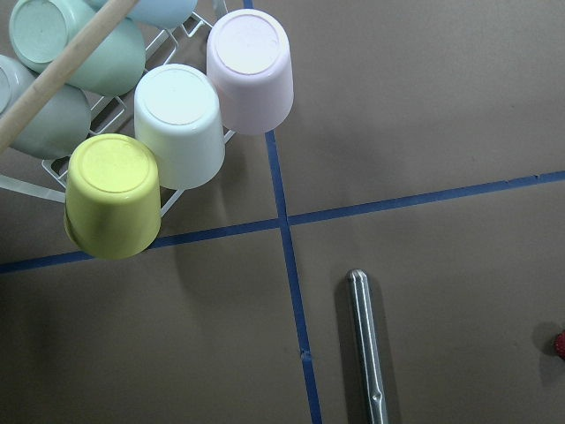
1. Between the surface at (370, 179) and the surface at (521, 330), what's the distance?
[a] 336mm [b] 211mm
[b]
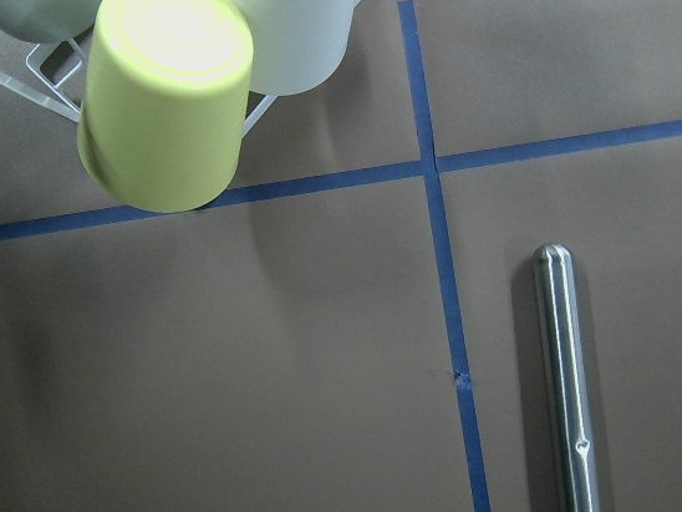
2. Between the steel muddler at (568, 394) and the surface at (569, 123), what's the distance?
[a] 80mm [b] 164mm
[b]
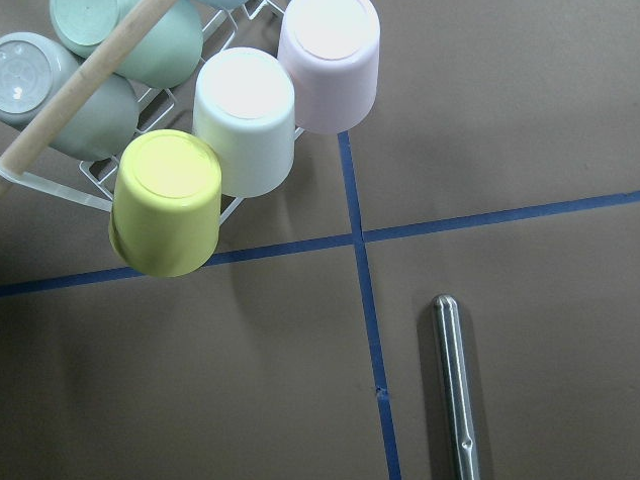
3. Between the metal muddler at (453, 382) and the surface at (178, 134), what's the distance?
[a] 485mm [b] 838mm [c] 280mm
[c]
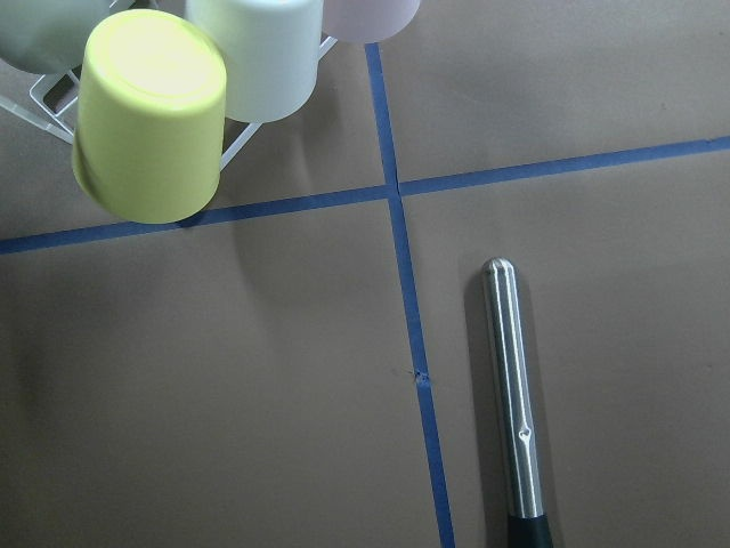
4. Between the surface at (703, 208) and the steel muddler at (512, 394), what's the distance?
[a] 66mm [b] 113mm [c] 196mm
[c]
